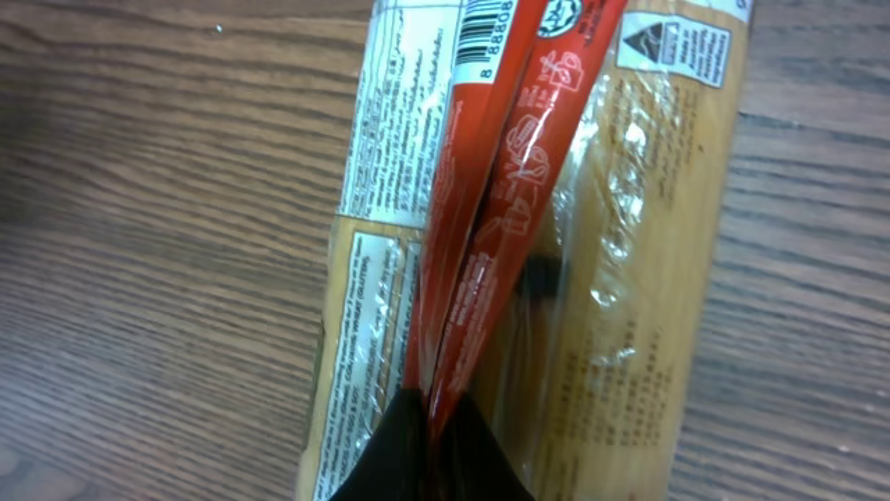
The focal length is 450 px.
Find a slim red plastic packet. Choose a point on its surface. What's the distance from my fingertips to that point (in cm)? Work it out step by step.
Where the fingertips would meet: pixel (439, 414), depth ~ 9.5 cm
Slim red plastic packet: pixel (570, 46), depth ~ 8.1 cm
Forward = object depth - fingertip depth = 8.1 - 9.5 = -1.4 cm
Right of the fingertips ~ 2.4 cm
Down from the fingertips ~ -7.1 cm
Straight-line distance = sqrt(forward**2 + right**2 + down**2) = sqrt((-1.4)**2 + 2.4**2 + (-7.1)**2) = 7.6 cm
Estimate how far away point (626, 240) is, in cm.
8.6
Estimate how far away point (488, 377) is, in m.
0.09
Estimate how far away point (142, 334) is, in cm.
14.9
